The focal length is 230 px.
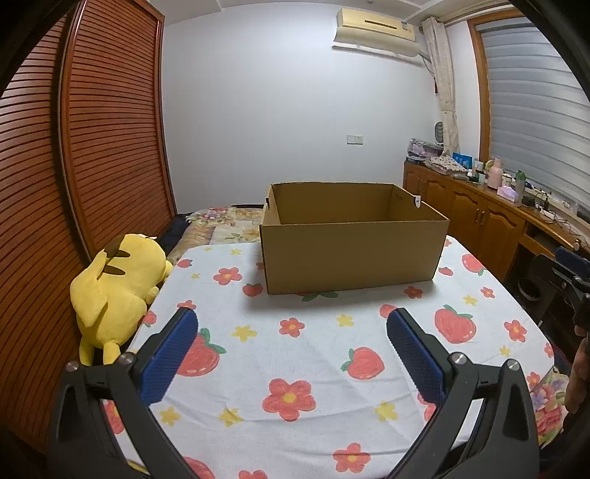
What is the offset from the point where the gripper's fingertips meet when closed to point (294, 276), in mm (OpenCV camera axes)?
(2, 14, 208)

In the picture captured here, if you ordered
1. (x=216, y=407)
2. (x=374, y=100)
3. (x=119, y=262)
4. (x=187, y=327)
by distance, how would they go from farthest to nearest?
1. (x=374, y=100)
2. (x=119, y=262)
3. (x=216, y=407)
4. (x=187, y=327)

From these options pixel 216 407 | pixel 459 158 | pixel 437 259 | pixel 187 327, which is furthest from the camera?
pixel 459 158

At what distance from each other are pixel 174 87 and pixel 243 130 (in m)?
0.87

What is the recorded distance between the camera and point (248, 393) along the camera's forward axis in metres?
0.20

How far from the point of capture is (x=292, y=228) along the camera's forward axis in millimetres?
298

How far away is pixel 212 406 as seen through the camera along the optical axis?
0.612 ft

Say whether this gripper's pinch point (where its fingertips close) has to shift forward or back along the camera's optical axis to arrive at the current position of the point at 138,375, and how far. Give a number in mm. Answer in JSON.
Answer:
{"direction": "back", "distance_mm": 75}

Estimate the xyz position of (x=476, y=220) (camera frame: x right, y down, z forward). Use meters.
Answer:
(1.292, -0.170, 1.206)

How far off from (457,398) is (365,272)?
30.5 cm

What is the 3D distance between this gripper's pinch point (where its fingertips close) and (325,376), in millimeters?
154

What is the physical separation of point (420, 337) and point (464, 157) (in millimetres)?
2205

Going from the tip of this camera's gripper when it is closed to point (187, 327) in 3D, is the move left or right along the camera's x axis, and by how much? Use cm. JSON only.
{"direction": "left", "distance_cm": 5.1}

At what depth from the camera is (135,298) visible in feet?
1.68

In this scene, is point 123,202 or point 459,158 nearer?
point 123,202

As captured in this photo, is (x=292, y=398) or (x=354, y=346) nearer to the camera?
(x=292, y=398)

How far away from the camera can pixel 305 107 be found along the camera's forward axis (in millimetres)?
1812

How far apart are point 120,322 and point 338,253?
0.56m

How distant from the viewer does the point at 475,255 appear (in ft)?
4.07

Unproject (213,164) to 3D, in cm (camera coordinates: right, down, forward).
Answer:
(-77.0, -76.7, 200.1)

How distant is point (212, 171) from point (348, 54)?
1.79 meters

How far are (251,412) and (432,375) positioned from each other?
199mm

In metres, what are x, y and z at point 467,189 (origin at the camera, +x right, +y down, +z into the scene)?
(1.269, -0.402, 1.258)

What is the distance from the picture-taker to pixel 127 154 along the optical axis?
70.9 centimetres

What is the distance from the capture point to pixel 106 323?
40.9 centimetres

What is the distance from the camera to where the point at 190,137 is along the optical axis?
1843 millimetres
